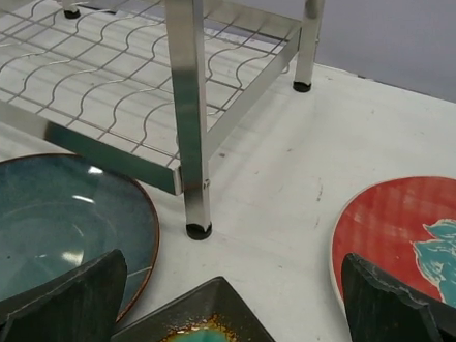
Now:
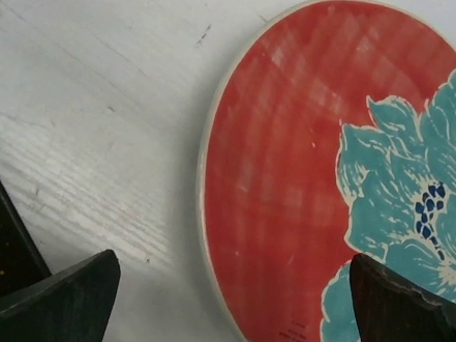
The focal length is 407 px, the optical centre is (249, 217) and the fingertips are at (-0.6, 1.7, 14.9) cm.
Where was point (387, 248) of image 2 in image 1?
out of view
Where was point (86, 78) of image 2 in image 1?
[265, 256]
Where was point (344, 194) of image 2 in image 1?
[430, 280]
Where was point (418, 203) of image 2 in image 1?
out of view
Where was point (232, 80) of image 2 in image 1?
[335, 233]
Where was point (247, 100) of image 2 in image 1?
[348, 242]
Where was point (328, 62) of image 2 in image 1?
[389, 214]
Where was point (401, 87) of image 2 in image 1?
[444, 213]
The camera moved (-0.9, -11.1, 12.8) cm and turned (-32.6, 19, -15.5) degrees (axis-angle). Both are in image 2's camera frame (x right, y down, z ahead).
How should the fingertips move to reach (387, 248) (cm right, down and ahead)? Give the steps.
Same point in image 1: out of view, so can't triangulate
Depth ≈ 23.2 cm
Right of the camera = (x − centre x) × depth ÷ focal length = (387 − 249) × 23.2 ÷ 407 = 7.9 cm
Down from the camera = (y − centre y) × depth ÷ focal length = (248 − 217) × 23.2 ÷ 407 = 1.8 cm
From the fingertips = (right, down, depth) − fingertips = (7.9, 1.8, 23.2) − (-0.6, 1.7, 14.9) = (8.5, 0.1, 8.3) cm
If I closed now, would that point be between the fingertips? no
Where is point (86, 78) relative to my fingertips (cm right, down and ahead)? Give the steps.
Same point in image 1: (265, 256)
Lens distortion: small
Corrected for the turn = (265, 256) rotated by (32.6, -19, 15.5) degrees = (141, -13)
Shift in y = -13 − 78 = -91 px
Pixels from centre = -13 − 217 = -230 px
Depth = (focal length × move down − pixels from centre × move ahead) ÷ shift = (407 × (-11.1) − (-230) × 12.8) ÷ (-91) = (-4517.7 − (-2944)) ÷ (-91) = -1573.7 ÷ (-91) = 17.3 cm
Right of the camera = (x − centre x) × depth ÷ focal length = (86 − 249) × 17.3 ÷ 407 = -6.9 cm
Down from the camera = (y − centre y) × depth ÷ focal length = (78 − 217) × 17.3 ÷ 407 = -5.9 cm
From the fingertips = (right, down, depth) − fingertips = (-6.9, -5.9, 17.3) − (-0.6, 1.7, 14.9) = (-6.3, -7.6, 2.4) cm
If I closed now, would that point be between the fingertips? no
